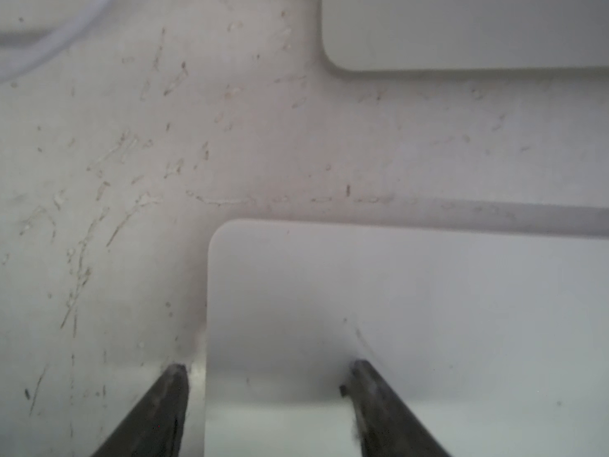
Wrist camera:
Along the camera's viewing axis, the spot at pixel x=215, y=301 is 4 in out.
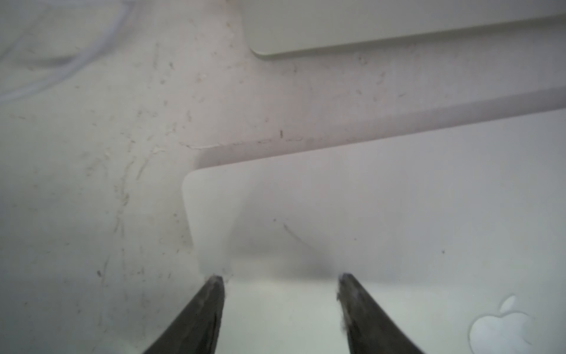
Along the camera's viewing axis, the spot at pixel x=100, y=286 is 5 in out.
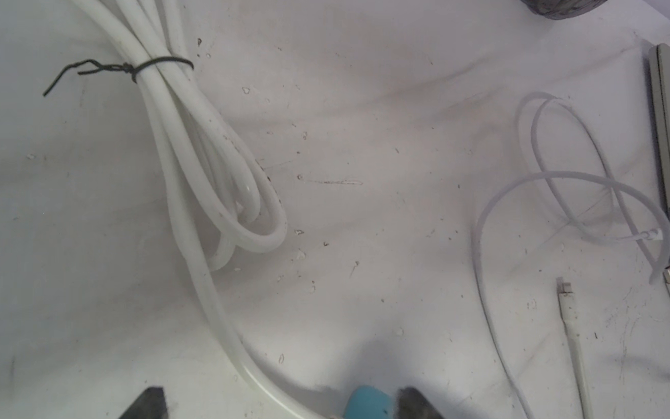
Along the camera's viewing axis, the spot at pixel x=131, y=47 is 5 in out.
